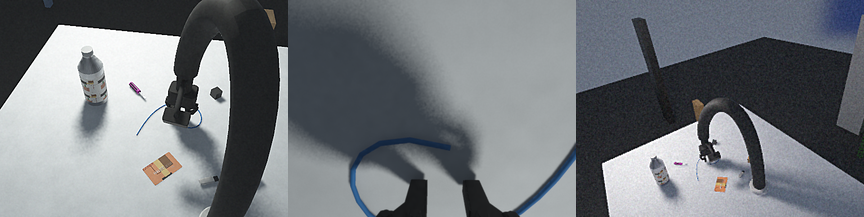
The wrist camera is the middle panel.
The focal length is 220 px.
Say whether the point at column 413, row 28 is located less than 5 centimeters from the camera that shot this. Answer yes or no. no
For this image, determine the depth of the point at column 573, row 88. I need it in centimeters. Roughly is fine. approximately 12 centimeters
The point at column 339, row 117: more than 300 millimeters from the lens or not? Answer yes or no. no
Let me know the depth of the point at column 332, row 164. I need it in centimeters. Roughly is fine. approximately 14 centimeters
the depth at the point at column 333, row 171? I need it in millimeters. approximately 141 millimeters
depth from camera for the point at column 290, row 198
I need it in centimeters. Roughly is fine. approximately 15 centimeters
